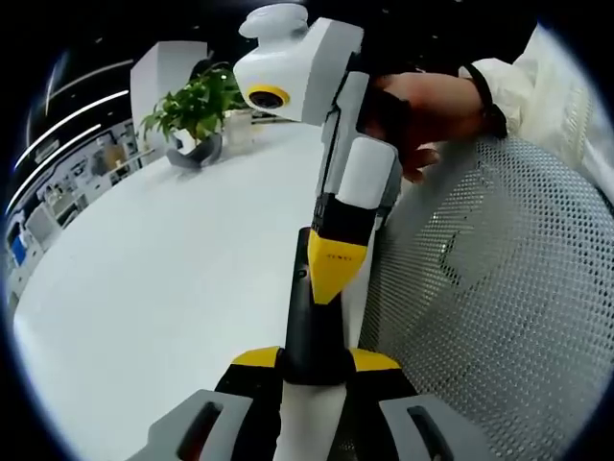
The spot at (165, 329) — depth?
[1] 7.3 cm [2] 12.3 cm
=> 2
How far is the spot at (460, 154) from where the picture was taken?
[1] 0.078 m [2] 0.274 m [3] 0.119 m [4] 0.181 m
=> 3
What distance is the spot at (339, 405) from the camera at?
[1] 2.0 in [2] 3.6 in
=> 2
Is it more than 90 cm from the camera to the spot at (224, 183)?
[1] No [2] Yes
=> 1
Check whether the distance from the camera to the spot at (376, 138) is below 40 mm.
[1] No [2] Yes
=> 1
